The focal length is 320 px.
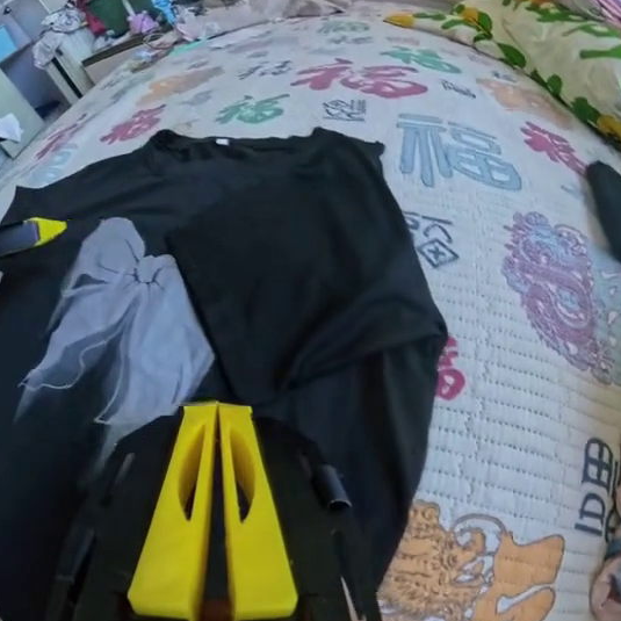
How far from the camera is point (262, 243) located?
25.7cm

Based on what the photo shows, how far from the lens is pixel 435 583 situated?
5.09 inches

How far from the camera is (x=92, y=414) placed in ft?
0.613

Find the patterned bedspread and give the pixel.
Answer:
(473, 163)

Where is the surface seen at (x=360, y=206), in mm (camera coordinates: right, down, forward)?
(41, -83, 264)

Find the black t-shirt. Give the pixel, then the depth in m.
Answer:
(309, 279), 0.232 m

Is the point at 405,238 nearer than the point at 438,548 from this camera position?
No

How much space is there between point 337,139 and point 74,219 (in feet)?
0.996

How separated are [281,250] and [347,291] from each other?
6.2 centimetres

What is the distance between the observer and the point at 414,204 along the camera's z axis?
0.914ft

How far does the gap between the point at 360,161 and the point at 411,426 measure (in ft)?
0.734

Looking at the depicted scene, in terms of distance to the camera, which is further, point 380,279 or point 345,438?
point 380,279

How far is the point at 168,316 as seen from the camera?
9.03 inches

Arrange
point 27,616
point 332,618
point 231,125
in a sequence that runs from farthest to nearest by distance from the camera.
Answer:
point 231,125 → point 27,616 → point 332,618

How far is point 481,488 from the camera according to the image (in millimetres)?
157

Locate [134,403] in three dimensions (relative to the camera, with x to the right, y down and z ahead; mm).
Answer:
(-119, 59, 191)

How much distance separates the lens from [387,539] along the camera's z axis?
14.2 cm

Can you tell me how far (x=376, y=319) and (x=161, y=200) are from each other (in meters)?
0.244

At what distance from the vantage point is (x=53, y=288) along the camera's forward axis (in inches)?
10.46
